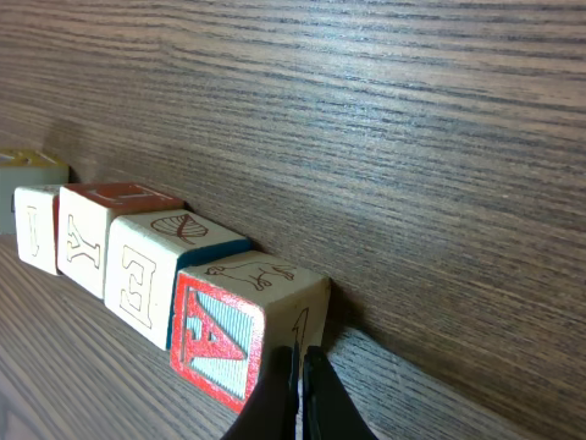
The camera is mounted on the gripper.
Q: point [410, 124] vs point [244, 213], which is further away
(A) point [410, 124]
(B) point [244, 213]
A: B
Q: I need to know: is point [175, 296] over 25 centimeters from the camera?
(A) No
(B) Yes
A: A
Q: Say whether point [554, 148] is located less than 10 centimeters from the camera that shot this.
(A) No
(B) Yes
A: B
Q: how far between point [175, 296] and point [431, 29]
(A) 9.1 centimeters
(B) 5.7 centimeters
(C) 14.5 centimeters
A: A
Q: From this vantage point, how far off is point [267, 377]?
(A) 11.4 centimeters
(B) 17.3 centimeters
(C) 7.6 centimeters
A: C
